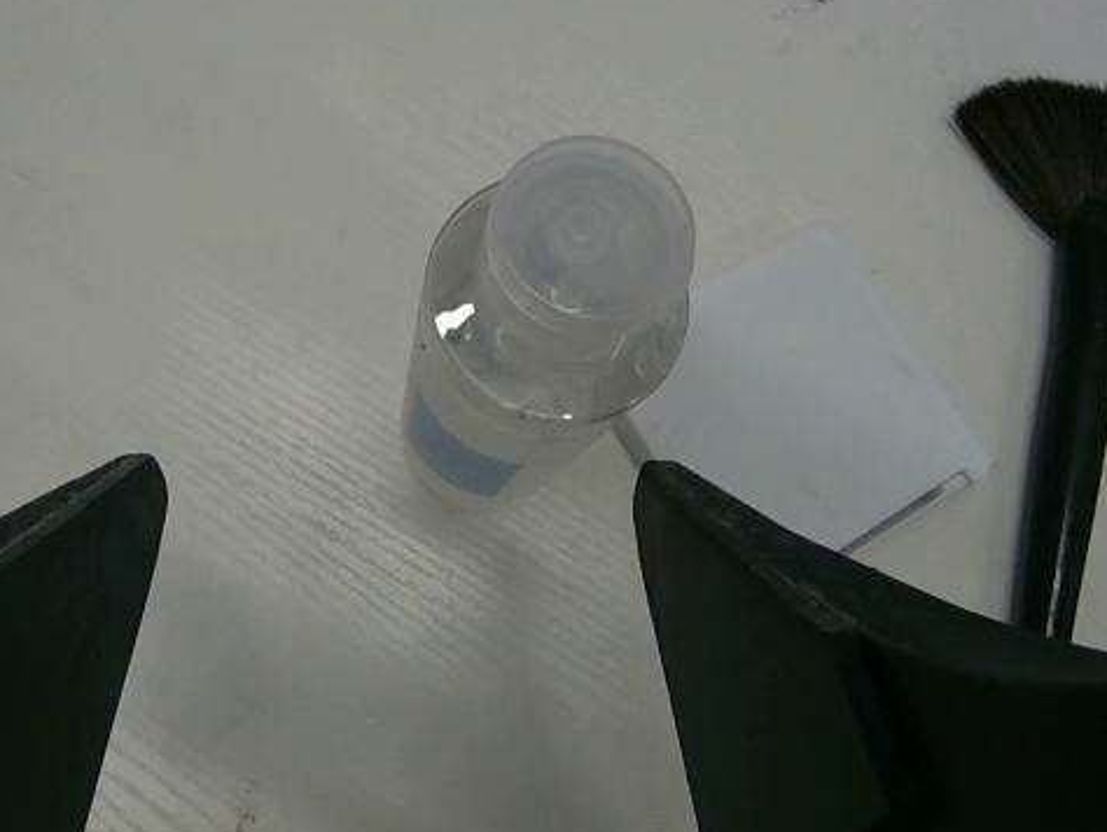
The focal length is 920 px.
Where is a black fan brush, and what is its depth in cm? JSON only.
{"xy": [1091, 160], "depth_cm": 24.8}
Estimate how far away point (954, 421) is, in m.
0.222
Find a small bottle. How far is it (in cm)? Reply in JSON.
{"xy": [559, 276], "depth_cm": 11.7}
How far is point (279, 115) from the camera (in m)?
0.241
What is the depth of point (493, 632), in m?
0.208
